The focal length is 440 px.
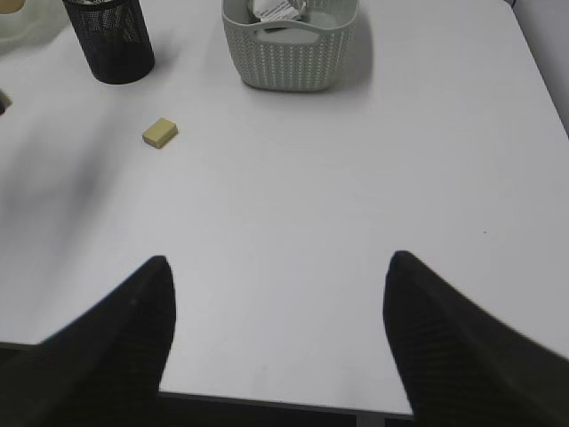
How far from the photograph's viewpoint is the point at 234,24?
17.98 inches

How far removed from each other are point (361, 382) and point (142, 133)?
32.4 centimetres

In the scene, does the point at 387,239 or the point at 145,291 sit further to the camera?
the point at 387,239

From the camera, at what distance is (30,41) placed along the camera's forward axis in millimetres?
581

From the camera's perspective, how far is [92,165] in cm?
45.1

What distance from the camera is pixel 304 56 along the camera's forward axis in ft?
1.539

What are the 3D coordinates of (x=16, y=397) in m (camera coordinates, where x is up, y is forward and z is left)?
(-0.028, 0.062, 0.038)

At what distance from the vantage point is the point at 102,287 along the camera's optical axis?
1.212 feet

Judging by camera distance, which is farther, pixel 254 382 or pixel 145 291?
pixel 254 382

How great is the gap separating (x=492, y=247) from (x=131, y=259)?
1.049 feet

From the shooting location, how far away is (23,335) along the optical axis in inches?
13.61

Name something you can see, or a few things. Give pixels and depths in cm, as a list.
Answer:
- pen holder (111, 40): 49.4 cm

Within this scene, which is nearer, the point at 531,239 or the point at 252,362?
the point at 252,362

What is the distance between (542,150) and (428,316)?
0.443 meters

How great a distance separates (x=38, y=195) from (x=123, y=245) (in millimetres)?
111

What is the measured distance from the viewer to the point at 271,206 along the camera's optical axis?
41.8cm

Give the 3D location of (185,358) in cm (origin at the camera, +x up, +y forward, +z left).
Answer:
(-12.3, 33.3, 7.7)

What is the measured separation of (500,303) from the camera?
35.8 cm
